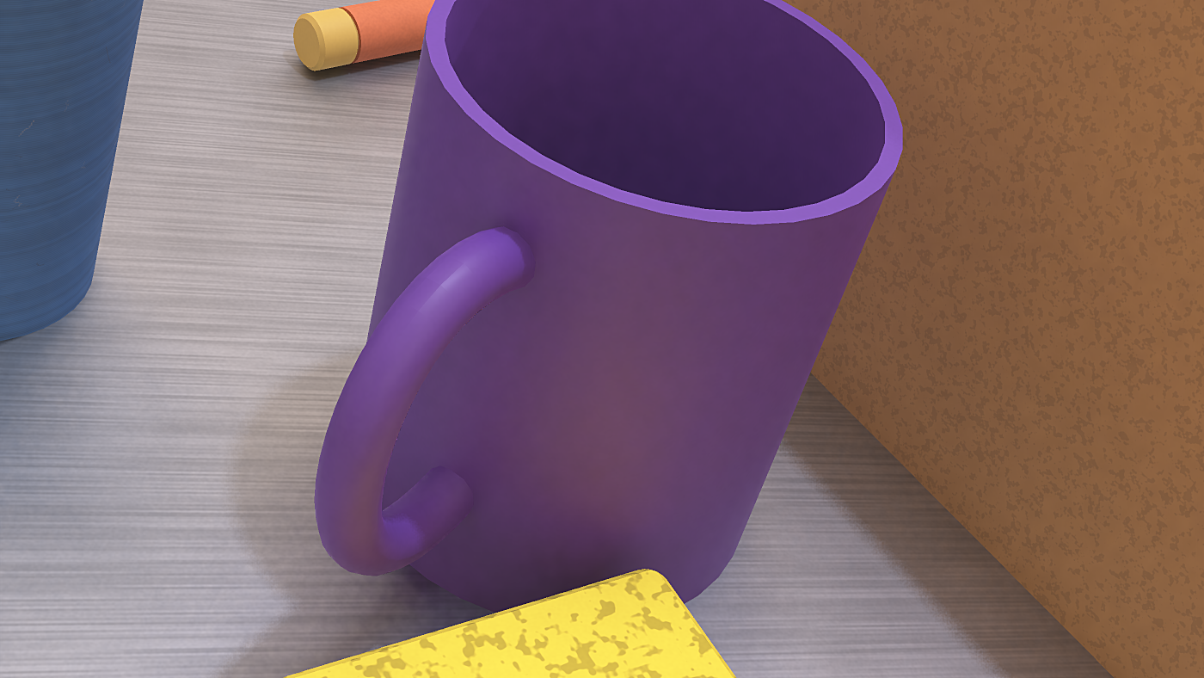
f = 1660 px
Q: Camera distance of the surface at (886, 94)?
A: 27.9 cm
Q: What depth would a depth sensor at the camera report for the mug near (599, 290)?
A: 24.7 cm
Q: How much extra depth does the surface at (1079, 575) have over the surface at (436, 115)?
A: 6.6 cm
